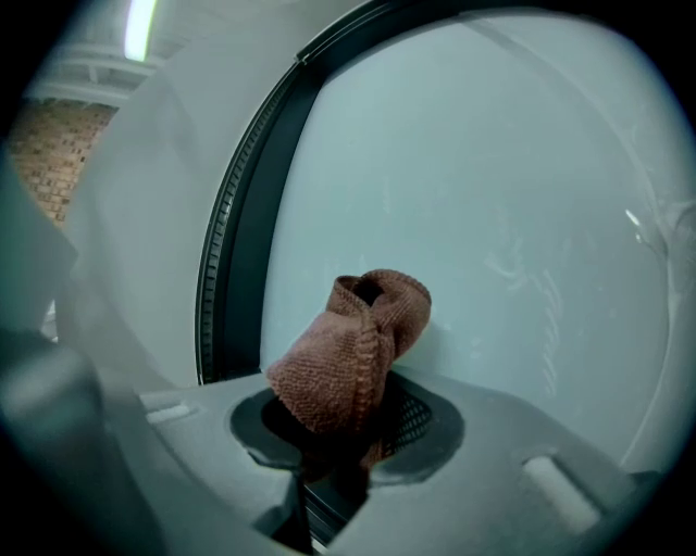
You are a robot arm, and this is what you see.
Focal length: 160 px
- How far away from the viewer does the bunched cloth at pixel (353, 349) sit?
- I'd say 5.9 centimetres.
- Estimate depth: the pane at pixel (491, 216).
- Looks like 7.6 centimetres.
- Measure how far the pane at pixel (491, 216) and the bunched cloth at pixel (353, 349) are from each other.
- 10.4 centimetres or so.
